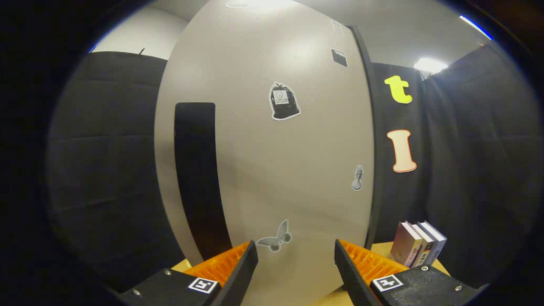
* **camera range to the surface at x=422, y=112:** 82.3 cm
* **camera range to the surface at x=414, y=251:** 29.0 cm
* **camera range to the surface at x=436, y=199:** 63.9 cm
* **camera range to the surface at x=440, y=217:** 56.6 cm
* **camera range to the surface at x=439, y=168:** 66.6 cm
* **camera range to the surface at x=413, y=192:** 76.8 cm
